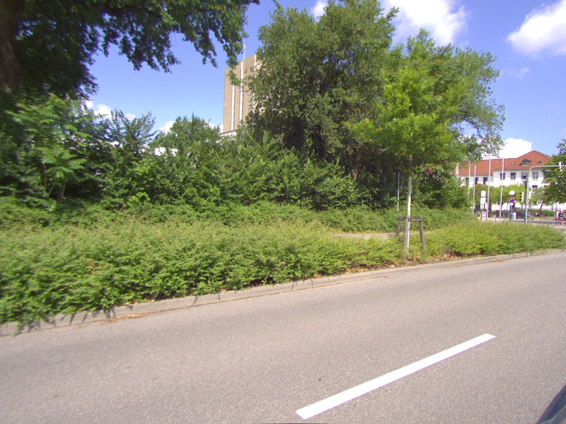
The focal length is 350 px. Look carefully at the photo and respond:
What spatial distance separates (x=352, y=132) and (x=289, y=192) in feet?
19.1

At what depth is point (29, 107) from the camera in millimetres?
9283

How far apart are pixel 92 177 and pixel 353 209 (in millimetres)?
11511

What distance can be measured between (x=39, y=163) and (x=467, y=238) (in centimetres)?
1289

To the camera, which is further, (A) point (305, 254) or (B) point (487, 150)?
(B) point (487, 150)

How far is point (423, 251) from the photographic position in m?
8.72

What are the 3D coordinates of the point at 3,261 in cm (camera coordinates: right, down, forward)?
(-319, 54, 415)

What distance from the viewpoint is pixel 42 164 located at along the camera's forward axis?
35.0 feet

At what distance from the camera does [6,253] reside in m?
4.18

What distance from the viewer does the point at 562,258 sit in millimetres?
10899

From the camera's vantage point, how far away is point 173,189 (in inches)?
470

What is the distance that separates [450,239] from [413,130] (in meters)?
3.54

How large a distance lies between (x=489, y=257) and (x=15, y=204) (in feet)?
43.7

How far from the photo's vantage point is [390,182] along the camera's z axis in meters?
19.7

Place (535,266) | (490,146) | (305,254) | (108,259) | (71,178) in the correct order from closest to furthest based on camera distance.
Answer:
(108,259) < (305,254) < (535,266) < (71,178) < (490,146)

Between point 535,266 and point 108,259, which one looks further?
point 535,266

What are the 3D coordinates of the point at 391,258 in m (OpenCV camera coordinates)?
(2.55, 1.05, 8.15)

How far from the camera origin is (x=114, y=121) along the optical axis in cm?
1251

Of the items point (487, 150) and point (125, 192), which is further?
point (487, 150)

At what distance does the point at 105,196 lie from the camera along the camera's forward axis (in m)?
10.8

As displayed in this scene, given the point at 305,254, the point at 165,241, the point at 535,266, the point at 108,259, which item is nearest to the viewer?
the point at 108,259

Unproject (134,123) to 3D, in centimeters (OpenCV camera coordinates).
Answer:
(-479, -277, 1153)

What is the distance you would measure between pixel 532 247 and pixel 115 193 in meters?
14.0
